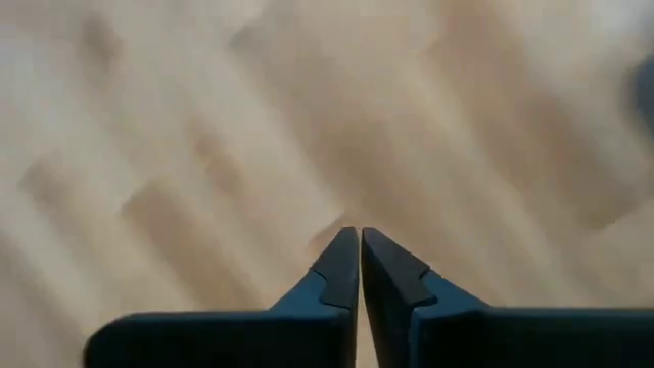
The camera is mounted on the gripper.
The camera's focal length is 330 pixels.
Compute the depth of point <365, 200> in camera coordinates. Roughly is fine. Write numbers in words.

two hundred thirty-two millimetres

how far apart point <180, 135> and point <147, 272>
Roughly is fine. Write numbers in words.

one hundred five millimetres

Checking: how far is point <180, 135> from my camera right now? Roughly is fine. Write numbers in words.

two hundred thirty-three millimetres

Which is farther from the spot the photo was taken from, point <623, 116> or point <32, 307>?

point <32, 307>

Now find how far point <623, 116> is from point <32, 307>. Roughly is fine. Write numbers in words.

four hundred forty-six millimetres

How far does the camera sit from point <147, 272>? Roughly is fine. Write numbers in words.

two hundred forty-five millimetres

Compute the depth of point <124, 307> in camera coordinates. Roughly is fine. Write numbers in words.

two hundred forty-eight millimetres

